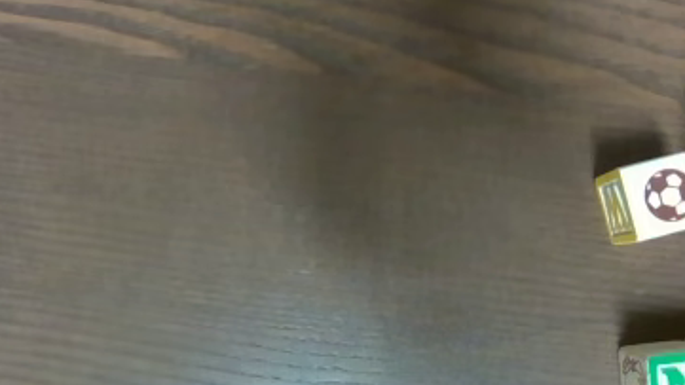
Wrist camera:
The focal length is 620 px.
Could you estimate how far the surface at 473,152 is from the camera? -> About 0.266 m.
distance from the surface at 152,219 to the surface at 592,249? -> About 0.189 m.
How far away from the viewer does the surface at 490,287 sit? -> About 0.258 m.
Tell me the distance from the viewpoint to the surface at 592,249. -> About 0.257 m.
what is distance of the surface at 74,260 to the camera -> About 0.270 m.
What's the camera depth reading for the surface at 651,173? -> About 0.230 m.
